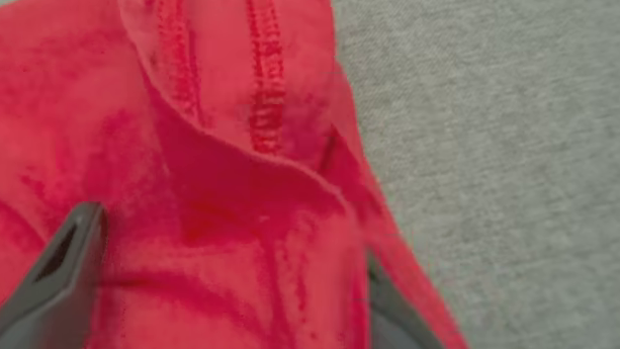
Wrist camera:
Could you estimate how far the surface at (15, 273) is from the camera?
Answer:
around 0.090 m
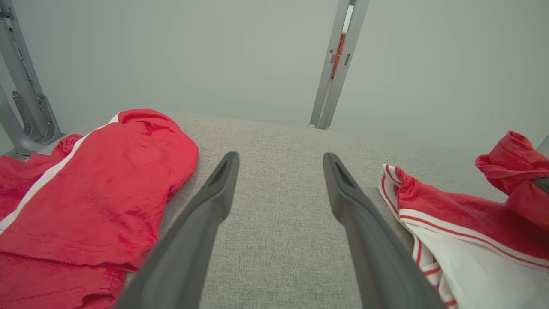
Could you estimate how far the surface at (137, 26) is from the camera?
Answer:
around 0.617 m
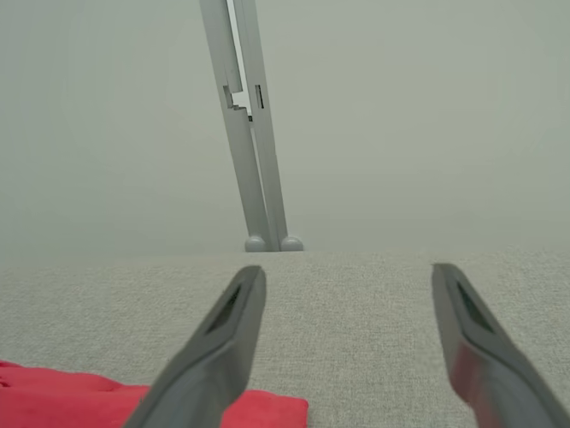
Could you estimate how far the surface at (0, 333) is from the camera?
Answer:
around 0.370 m
